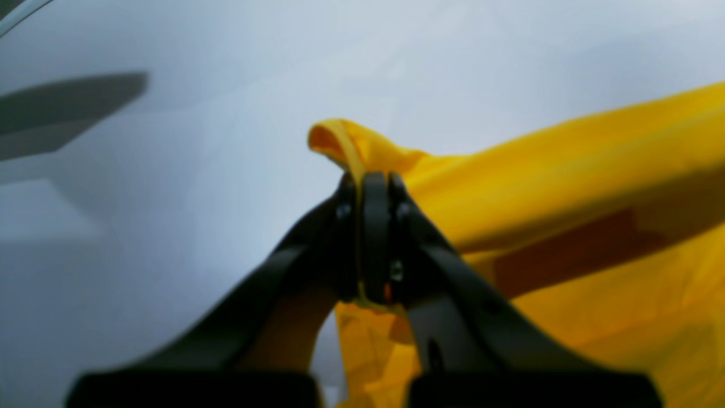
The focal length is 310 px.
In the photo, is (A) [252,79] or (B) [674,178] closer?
(B) [674,178]

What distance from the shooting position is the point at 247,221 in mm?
240

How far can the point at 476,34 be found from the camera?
268mm

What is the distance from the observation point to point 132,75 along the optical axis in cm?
32.2

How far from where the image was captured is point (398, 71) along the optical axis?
26.8 centimetres

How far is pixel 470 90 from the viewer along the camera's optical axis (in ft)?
0.818

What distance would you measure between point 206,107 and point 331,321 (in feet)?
0.749

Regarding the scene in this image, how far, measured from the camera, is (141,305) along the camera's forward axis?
0.754 ft

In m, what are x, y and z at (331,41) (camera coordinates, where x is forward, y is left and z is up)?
(0.292, 0.036, 0.157)

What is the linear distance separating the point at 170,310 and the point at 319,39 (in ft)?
0.875

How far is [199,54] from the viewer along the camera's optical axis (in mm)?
316

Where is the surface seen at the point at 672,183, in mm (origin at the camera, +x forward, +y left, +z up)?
(182, -183, 14)

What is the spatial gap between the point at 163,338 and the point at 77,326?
0.256ft

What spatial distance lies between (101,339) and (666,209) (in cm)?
39.4

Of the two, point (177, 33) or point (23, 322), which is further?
point (177, 33)

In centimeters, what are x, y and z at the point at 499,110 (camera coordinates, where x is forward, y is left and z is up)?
(23.9, -10.2, 7.5)

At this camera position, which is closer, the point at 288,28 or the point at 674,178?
the point at 674,178

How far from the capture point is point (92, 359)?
0.221 m

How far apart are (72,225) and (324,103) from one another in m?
0.246

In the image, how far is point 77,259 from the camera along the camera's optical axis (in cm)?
25.3

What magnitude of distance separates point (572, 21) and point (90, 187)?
0.448 metres
